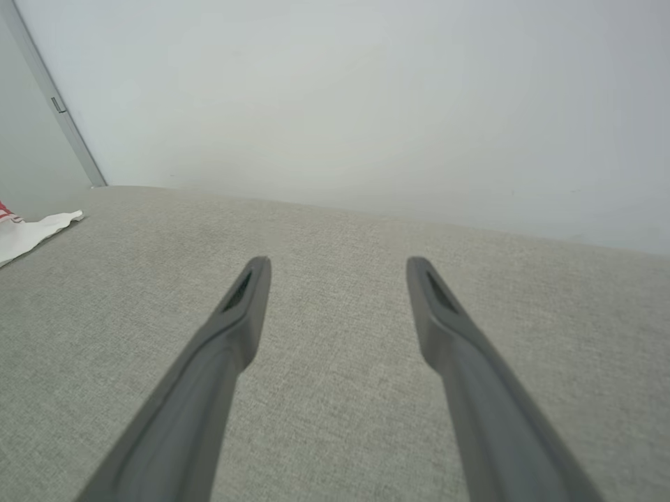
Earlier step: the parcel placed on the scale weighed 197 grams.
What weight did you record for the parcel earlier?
197 grams
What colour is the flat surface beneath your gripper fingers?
The surface is grey.
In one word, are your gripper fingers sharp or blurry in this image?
Blurry
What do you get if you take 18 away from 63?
It's 45
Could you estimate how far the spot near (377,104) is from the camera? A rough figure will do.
47 centimetres
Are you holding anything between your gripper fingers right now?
No, there is nothing between my gripper fingers.
